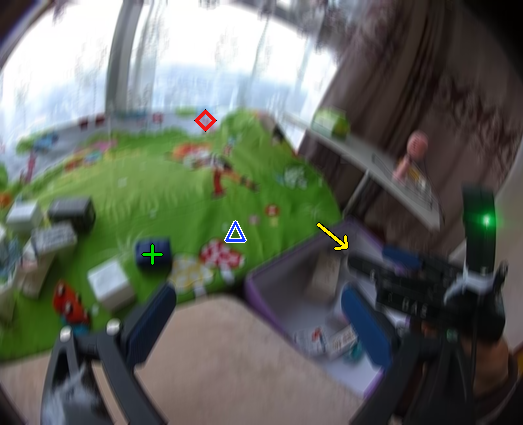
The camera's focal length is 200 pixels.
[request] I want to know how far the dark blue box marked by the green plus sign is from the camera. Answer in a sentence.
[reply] The camera depth at the dark blue box marked by the green plus sign is 221 millimeters.
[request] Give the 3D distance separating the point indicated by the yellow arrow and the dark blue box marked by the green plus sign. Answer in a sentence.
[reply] The real-world distance between the point indicated by the yellow arrow and the dark blue box marked by the green plus sign is approximately 414 millimeters.
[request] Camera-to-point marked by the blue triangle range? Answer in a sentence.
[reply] The z-distance from the camera to the point marked by the blue triangle is 316 millimeters.
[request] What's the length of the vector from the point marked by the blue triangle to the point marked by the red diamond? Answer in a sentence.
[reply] Between the point marked by the blue triangle and the point marked by the red diamond, the distance is 494 millimeters.
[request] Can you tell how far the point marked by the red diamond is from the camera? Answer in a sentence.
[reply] Measured from the camera, the point marked by the red diamond is 609 millimeters away.
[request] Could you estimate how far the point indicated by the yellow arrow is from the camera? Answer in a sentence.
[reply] In this image, the depth of the point indicated by the yellow arrow is roughly 453 millimeters.
